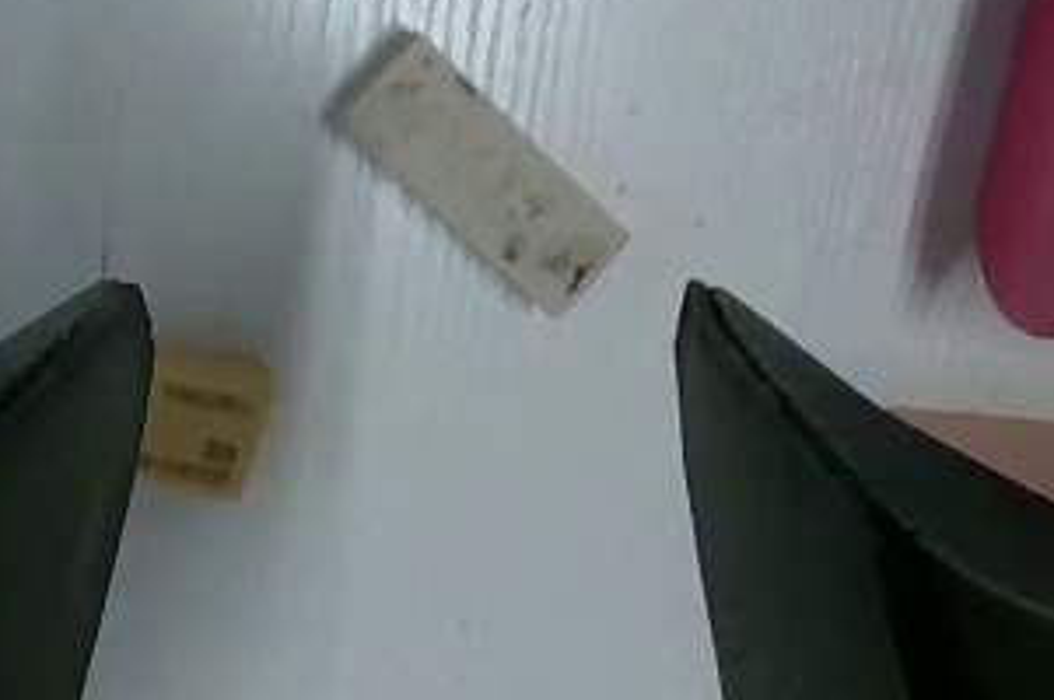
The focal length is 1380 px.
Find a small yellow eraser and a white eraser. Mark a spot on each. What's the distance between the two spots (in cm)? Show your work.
Small yellow eraser: pixel (197, 418), depth ~ 23.0 cm
White eraser: pixel (474, 169), depth ~ 23.5 cm
Difference in the image plane ~ 6.2 cm
Depth difference = 23.5 - 23.0 = 0.5 cm
Distance = sqrt(difference in the image plane**2 + depth difference**2) = sqrt(6.2**2 + 0.5**2) = 6.2 cm
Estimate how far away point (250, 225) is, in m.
0.24
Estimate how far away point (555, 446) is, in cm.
25.9
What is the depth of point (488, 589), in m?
0.26
